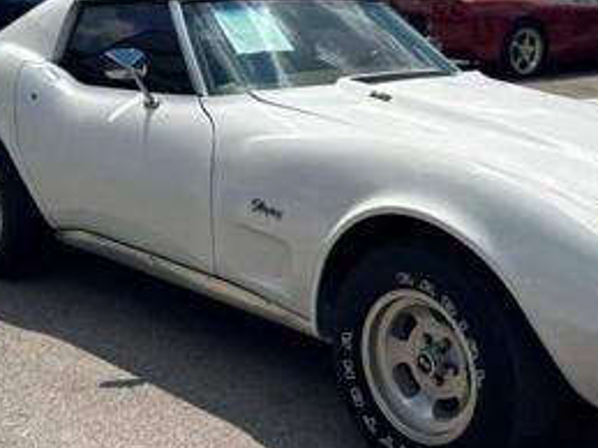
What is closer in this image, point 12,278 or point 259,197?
point 259,197

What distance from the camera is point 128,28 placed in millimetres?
4439

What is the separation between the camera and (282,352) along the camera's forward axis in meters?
4.23

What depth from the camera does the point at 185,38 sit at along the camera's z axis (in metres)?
4.11

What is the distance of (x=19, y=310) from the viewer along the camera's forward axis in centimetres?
478

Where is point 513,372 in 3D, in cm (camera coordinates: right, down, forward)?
(57, 40, 279)

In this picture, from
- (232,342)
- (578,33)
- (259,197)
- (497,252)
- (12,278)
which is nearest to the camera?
(497,252)

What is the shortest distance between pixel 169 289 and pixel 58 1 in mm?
1388

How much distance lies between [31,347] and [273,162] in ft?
4.74

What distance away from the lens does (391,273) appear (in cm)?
307

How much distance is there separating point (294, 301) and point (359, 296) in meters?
0.35

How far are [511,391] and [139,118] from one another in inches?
76.6

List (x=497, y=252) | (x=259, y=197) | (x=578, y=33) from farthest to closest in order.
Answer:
(x=578, y=33), (x=259, y=197), (x=497, y=252)

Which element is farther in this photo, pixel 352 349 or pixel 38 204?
pixel 38 204

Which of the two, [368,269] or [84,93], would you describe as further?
[84,93]

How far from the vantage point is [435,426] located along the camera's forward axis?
10.2 ft

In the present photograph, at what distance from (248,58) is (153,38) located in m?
0.45

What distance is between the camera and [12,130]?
480 cm

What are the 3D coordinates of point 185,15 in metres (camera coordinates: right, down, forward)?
(-0.43, -0.81, 4.21)

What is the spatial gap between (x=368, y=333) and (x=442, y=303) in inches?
13.2

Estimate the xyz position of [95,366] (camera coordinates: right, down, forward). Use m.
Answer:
(-0.75, 0.53, 4.14)

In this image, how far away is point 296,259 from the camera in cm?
342

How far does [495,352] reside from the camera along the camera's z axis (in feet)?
9.24
